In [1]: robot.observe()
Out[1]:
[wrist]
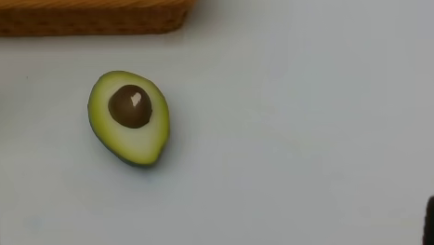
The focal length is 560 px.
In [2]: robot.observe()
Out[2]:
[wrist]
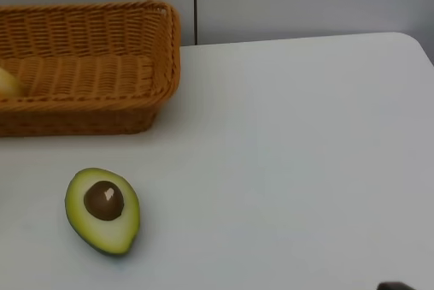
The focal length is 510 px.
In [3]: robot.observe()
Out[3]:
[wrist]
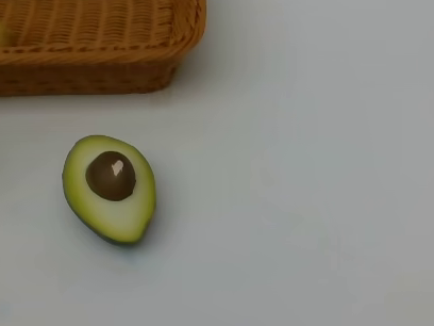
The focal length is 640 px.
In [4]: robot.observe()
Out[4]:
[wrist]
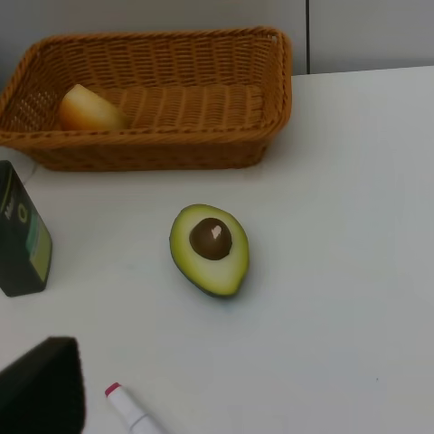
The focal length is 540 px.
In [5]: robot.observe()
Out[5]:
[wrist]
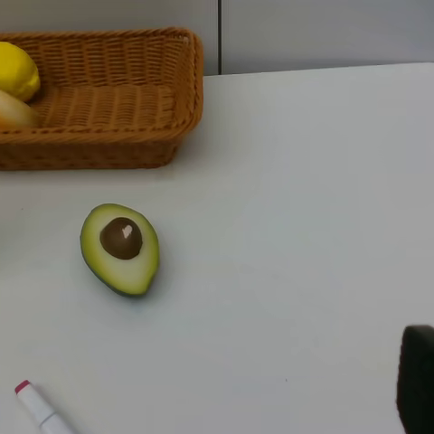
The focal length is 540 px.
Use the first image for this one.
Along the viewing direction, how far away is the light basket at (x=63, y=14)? The light basket at (x=63, y=14) sits about 0.531m away.
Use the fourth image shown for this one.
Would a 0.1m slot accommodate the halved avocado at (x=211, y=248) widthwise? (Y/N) Y.
